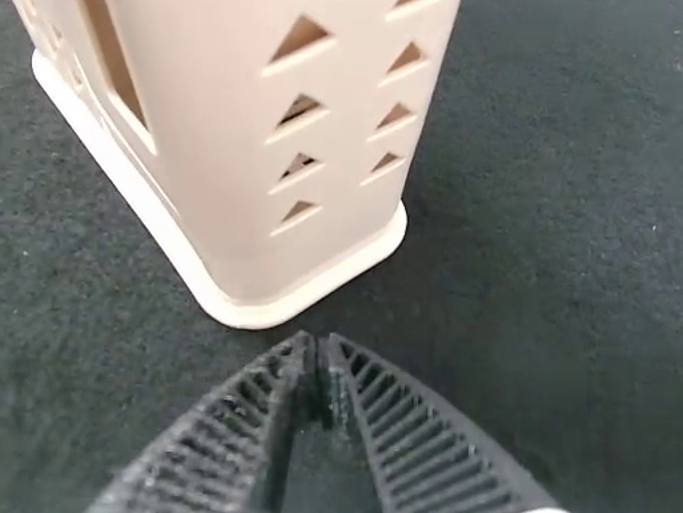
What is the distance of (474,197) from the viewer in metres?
0.20

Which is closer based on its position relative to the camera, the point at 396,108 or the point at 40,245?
the point at 396,108

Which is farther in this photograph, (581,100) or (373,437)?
(581,100)

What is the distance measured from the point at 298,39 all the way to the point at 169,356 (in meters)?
0.10

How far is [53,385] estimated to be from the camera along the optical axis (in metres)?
0.16

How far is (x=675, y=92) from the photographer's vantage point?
0.23m

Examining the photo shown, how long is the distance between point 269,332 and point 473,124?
107mm

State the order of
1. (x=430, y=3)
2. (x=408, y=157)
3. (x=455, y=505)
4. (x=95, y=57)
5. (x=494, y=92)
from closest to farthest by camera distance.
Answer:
(x=455, y=505), (x=430, y=3), (x=95, y=57), (x=408, y=157), (x=494, y=92)

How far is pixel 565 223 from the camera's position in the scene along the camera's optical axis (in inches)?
7.75

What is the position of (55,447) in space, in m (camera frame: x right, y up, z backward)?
(-0.070, -0.047, -0.150)

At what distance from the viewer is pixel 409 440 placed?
0.327 ft

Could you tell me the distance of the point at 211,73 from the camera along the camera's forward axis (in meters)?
0.09

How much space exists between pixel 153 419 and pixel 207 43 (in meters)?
0.10

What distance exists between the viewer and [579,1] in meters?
0.26

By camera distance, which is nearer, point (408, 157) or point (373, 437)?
point (373, 437)

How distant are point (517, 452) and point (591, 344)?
0.04 m

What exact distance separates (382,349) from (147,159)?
79mm

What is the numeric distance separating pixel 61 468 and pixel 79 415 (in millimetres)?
13

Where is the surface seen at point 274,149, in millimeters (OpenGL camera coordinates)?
(-12, 20, -115)

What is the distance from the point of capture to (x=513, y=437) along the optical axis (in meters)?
0.16

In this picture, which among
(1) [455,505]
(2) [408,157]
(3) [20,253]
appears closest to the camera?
(1) [455,505]

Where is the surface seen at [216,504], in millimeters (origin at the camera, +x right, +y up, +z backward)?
(-18, -35, -87)

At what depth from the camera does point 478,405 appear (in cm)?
16.3
